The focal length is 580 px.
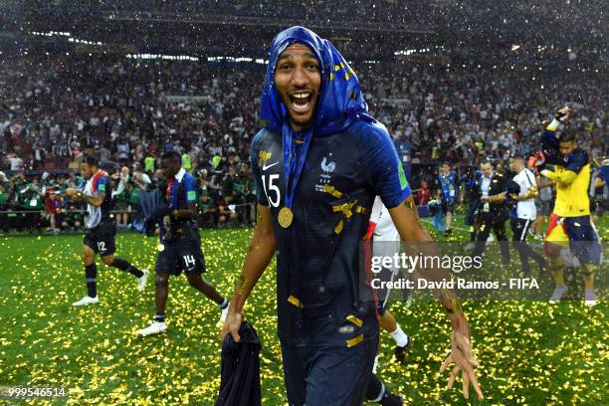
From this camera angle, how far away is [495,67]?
124ft

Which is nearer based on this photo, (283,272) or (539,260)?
(283,272)

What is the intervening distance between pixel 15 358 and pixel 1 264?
22.3ft

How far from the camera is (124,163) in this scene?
76.3ft

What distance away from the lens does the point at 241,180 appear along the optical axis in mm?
17938

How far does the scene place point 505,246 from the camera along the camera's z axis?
418 inches

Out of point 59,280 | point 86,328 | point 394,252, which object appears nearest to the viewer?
point 394,252

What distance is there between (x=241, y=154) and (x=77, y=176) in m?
8.32

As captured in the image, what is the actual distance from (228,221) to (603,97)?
95.7 feet

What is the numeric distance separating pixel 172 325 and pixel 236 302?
187 inches

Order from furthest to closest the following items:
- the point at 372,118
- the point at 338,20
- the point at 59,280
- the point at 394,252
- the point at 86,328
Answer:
the point at 338,20, the point at 59,280, the point at 86,328, the point at 394,252, the point at 372,118

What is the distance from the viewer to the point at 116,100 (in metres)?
29.2

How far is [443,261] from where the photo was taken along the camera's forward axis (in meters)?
2.48

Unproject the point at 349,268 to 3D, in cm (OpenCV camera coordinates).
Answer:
(20, 28, 252)

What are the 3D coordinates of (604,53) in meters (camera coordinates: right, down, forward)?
(20.00, -9.98, 38.53)

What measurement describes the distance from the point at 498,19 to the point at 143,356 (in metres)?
33.4

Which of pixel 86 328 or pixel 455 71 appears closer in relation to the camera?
pixel 86 328

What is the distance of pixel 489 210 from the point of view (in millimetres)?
9820

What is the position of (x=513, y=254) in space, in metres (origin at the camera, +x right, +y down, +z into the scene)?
(4.18, 1.02, 11.54)

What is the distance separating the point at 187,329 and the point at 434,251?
5.38 m

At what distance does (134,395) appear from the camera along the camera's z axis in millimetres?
5227

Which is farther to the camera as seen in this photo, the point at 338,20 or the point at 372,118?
the point at 338,20

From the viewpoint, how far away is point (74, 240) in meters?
15.7
